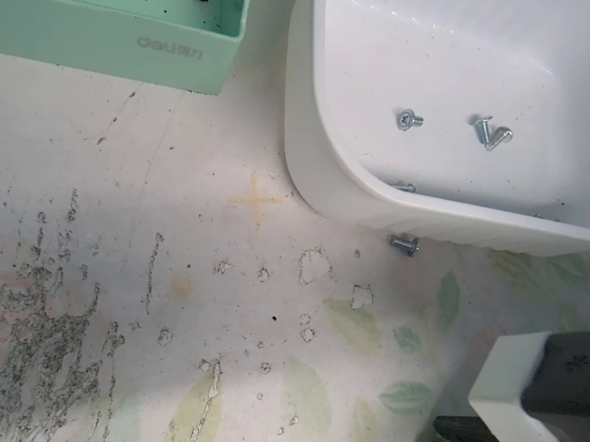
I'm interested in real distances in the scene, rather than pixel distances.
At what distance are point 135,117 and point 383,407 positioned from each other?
0.689 ft

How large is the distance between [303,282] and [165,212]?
8.6 cm

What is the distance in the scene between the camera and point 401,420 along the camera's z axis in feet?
0.795

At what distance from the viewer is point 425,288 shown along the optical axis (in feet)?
0.893

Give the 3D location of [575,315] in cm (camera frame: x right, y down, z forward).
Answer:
(20.0, 6.7, 32.0)

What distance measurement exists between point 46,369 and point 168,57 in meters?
0.156

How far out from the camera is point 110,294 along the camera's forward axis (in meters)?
0.194

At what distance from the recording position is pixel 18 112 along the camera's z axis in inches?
7.81

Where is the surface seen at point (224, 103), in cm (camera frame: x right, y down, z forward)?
(-4.3, -6.1, 24.5)

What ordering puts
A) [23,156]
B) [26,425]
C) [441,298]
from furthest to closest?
[441,298]
[23,156]
[26,425]

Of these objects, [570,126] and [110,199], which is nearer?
[110,199]

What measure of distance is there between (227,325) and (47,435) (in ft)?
0.329

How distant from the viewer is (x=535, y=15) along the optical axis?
1.066 ft

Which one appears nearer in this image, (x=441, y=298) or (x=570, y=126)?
(x=441, y=298)

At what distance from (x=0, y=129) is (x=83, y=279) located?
80 millimetres

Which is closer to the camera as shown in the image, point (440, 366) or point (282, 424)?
point (282, 424)

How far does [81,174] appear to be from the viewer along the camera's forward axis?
0.203 m

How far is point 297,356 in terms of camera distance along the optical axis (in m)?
0.226

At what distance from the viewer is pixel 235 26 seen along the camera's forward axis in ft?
0.720

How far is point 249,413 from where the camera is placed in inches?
8.13

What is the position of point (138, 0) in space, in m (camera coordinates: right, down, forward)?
(-0.089, -0.113, 0.239)

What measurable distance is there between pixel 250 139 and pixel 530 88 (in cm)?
22.6

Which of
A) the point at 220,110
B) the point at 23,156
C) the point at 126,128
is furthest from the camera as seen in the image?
the point at 220,110
